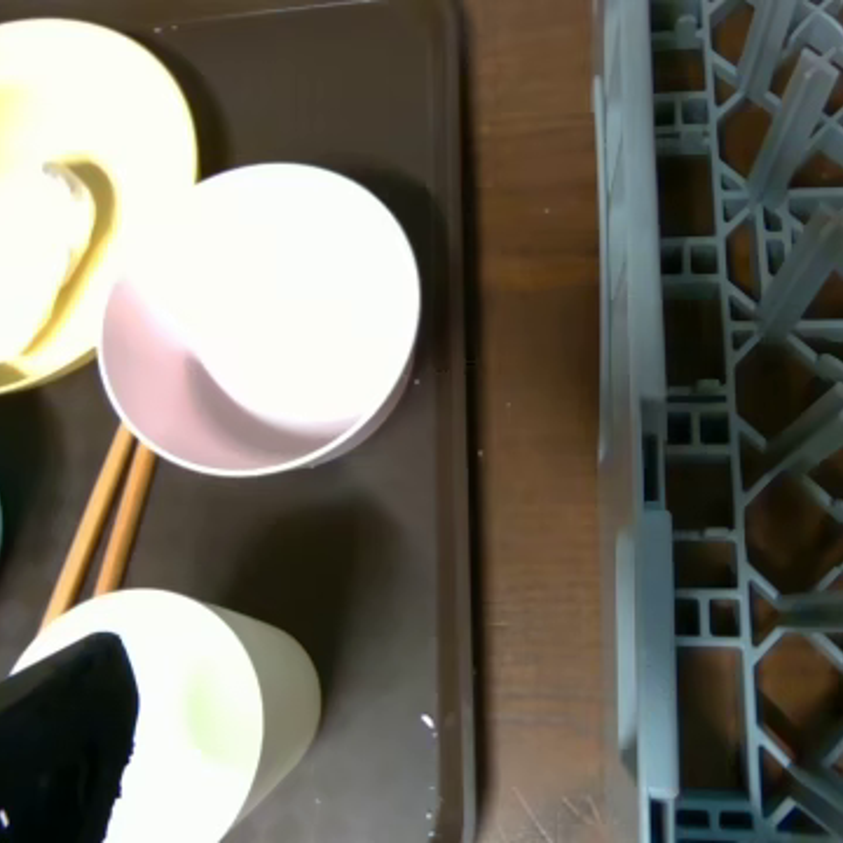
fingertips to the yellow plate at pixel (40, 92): left 22cm, up 6cm, forward 31cm
